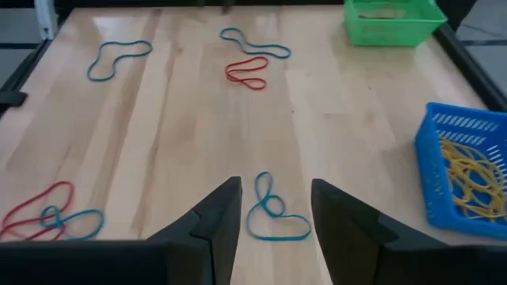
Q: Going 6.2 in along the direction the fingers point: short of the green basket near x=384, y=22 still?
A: yes
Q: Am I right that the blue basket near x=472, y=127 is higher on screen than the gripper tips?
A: yes
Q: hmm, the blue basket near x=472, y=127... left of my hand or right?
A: right
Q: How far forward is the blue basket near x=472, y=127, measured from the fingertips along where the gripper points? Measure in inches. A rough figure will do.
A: 9 in
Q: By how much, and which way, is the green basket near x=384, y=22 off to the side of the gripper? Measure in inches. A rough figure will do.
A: 8 in right
